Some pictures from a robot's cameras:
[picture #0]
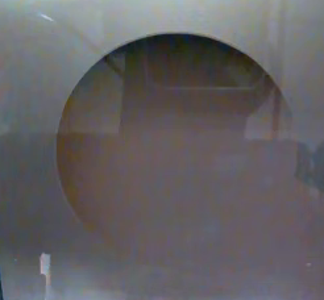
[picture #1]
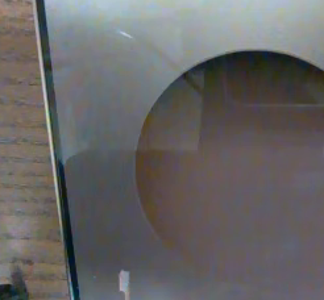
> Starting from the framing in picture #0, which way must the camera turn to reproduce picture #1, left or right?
left
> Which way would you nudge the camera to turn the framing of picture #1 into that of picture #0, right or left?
right
